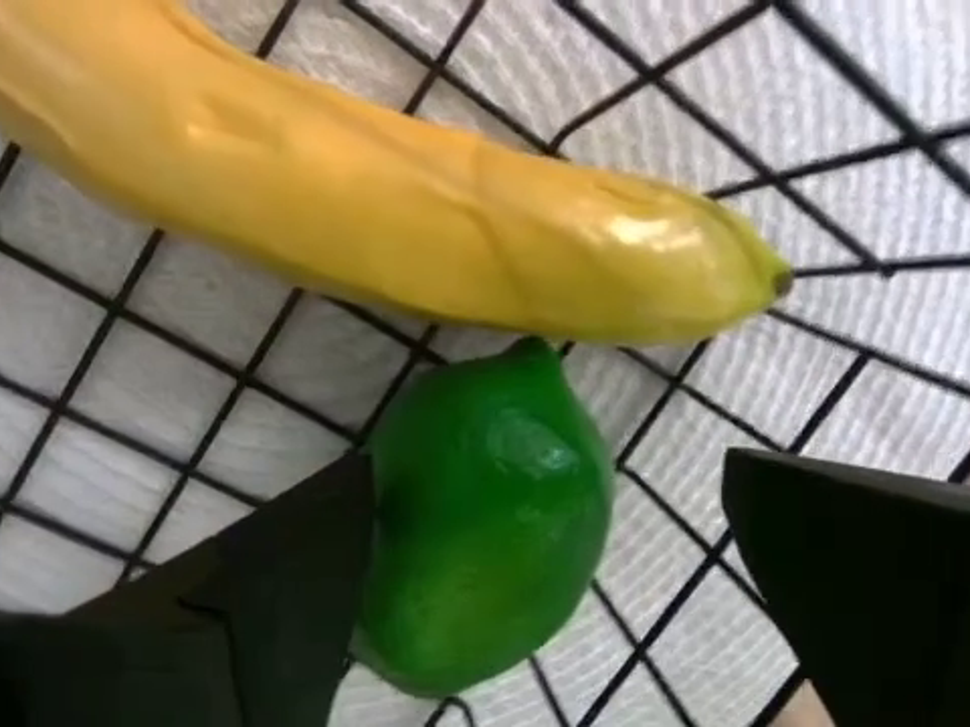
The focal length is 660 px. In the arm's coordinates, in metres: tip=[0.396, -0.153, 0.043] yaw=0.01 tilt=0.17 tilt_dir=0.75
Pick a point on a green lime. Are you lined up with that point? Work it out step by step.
Green lime: pixel (483, 513)
Going straight down, the gripper lands at: (553, 474)
Error right in the picture ≈ -0.012 m
Error up in the picture ≈ -0.005 m
Picture right, in the arm's axes = (cos(yaw), sin(yaw)) = (cos(0.01), sin(0.01)) = (1.000, 0.010)
Picture up, in the arm's axes = (-sin(yaw), cos(yaw)) = (-0.010, 1.000)
Move = error right × picture right + error up × picture up = -0.012 × (1.000, 0.010) + (-0.005) × (-0.010, 1.000) = (-0.012, -0.005) m
Goal = tip + move = (0.396, -0.153) + (-0.012, -0.005) = (0.384, -0.158) m
Length of the move = √((-0.012)² + (-0.005)²) = 0.013 m
Lined up (within 0.02 m)? 0.013 < 0.02, so yes
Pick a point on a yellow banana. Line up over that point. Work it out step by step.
Yellow banana: pixel (338, 172)
Going straight down, the gripper lands at: (553, 474)
Error right in the picture ≈ -0.033 m
Error up in the picture ≈ 0.048 m
Picture right, in the arm's axes = (cos(yaw), sin(yaw)) = (cos(0.01), sin(0.01)) = (1.000, 0.010)
Picture up, in the arm's axes = (-sin(yaw), cos(yaw)) = (-0.010, 1.000)
Move = error right × picture right + error up × picture up = -0.033 × (1.000, 0.010) + 0.048 × (-0.010, 1.000) = (-0.033, 0.048) m
Goal = tip + move = (0.396, -0.153) + (-0.033, 0.048) = (0.363, -0.105) m
Length of the move = √((-0.033)² + 0.048²) = 0.058 m
Lined up before moving (within 0.02 m)? 0.058 ≥ 0.02, so no
